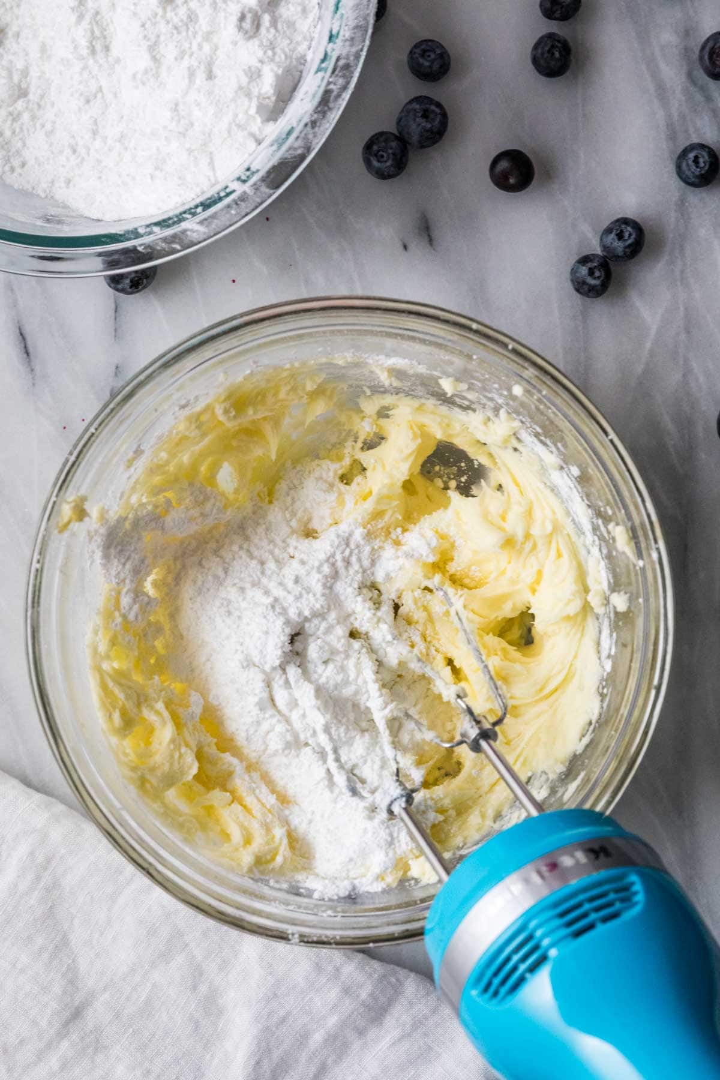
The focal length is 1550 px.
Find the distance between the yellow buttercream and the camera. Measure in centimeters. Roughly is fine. 59 cm.
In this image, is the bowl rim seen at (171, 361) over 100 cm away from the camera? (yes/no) No.
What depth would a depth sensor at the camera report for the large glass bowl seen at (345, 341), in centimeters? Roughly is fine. 56 cm.
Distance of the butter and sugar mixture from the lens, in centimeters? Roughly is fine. 58 cm.
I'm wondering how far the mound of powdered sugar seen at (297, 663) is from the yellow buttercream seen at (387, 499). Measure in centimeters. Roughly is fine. 7 cm.
